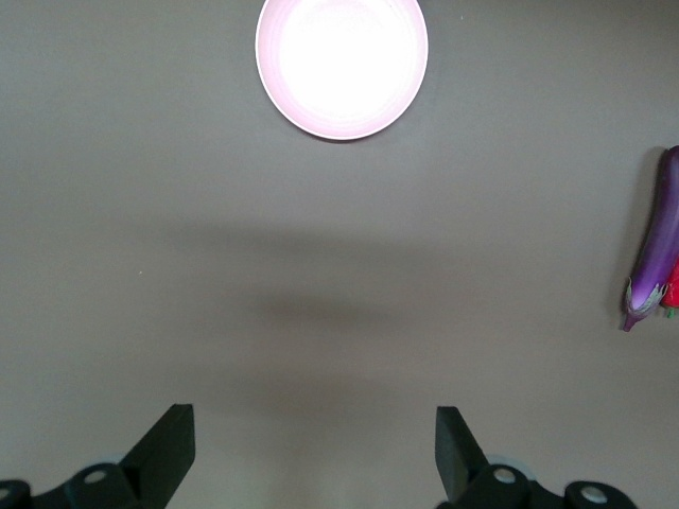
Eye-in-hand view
Find the real distance, not the image one, between the eggplant @ column 657, row 252 and the pink plate @ column 342, row 64. Use cm. Answer: approximately 47.3cm
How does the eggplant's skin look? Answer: Its skin looks smooth and glossy.
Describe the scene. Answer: A plain grey surface holds a round pale pink dish at the top and a long purple eggplant at the right edge, with a red item partly visible beside it. Two black gripper fingers reach in from the bottom.
Tell me the distance between the camera and the pink plate @ column 342, row 64. Use cm. Answer: approximately 48.8cm
i need the depth for the eggplant @ column 657, row 252
Use cm. Answer: approximately 53.5cm
Does the point at column 241, row 426 sit beyond the 40cm mark from the camera? (Y/N) Answer: Y
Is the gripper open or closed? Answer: The gripper is open, with its two fingers spread apart.
